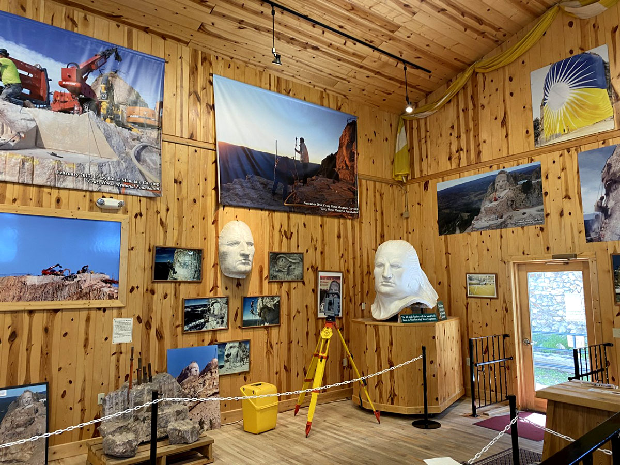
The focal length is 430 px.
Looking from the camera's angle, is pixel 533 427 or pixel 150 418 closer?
pixel 150 418

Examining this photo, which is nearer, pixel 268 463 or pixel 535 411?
pixel 268 463

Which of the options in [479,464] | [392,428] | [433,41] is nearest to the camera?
[479,464]

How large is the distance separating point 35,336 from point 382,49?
577cm

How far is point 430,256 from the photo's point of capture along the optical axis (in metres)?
7.39

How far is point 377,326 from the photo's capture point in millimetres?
5684

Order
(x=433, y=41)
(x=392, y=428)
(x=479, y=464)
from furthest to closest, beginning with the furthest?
1. (x=433, y=41)
2. (x=392, y=428)
3. (x=479, y=464)

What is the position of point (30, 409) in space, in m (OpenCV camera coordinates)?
(-2.68, 1.70, 4.11)

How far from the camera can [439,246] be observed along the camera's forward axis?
7.25m

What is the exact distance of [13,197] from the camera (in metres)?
4.28

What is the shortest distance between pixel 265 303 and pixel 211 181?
1808mm

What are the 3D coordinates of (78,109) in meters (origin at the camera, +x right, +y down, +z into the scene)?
(-2.53, -1.34, 4.67)

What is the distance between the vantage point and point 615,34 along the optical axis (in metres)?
5.37

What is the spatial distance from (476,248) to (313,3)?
14.0ft

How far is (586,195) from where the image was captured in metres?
5.52

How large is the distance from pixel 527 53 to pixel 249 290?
208 inches

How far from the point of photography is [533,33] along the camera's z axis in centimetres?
608

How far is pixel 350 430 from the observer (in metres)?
5.06

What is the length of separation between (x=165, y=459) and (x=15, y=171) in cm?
316

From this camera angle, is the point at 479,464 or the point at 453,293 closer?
the point at 479,464

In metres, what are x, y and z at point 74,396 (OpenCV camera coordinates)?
(-2.44, 1.70, 4.44)

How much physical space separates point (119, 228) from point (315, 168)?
3073mm

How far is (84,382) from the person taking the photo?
4.52m
